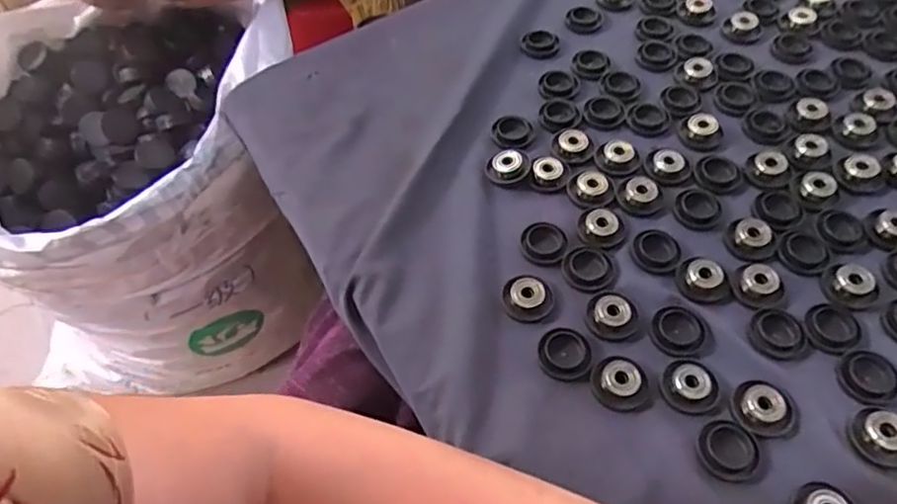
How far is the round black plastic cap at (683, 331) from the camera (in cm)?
39.1
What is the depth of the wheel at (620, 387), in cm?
37.4
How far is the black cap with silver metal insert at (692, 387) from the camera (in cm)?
36.8
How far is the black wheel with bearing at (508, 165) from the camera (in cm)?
46.3
